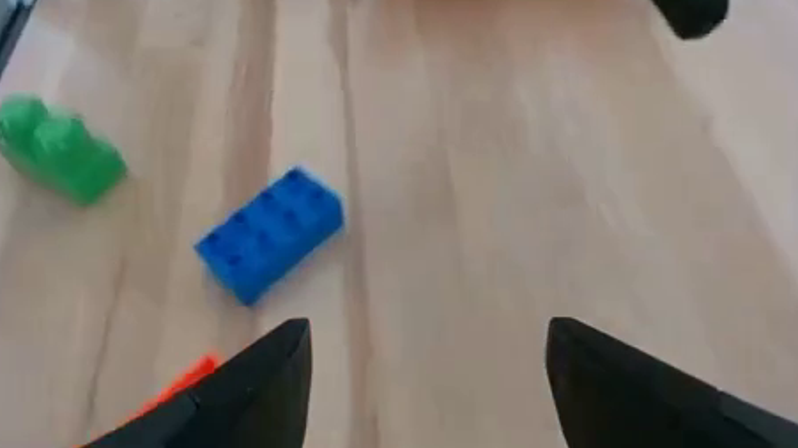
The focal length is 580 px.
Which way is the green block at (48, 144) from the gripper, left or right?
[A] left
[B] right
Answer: [A]
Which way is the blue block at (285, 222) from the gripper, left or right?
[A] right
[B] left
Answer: [B]
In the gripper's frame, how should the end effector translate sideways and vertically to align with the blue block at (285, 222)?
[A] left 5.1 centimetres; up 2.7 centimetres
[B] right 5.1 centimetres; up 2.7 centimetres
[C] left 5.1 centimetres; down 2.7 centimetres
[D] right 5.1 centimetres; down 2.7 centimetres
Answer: [C]
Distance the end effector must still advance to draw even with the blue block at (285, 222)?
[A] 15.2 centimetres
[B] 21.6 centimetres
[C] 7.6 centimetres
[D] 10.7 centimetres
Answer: [A]
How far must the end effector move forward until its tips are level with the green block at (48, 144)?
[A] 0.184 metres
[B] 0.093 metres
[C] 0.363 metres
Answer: [A]
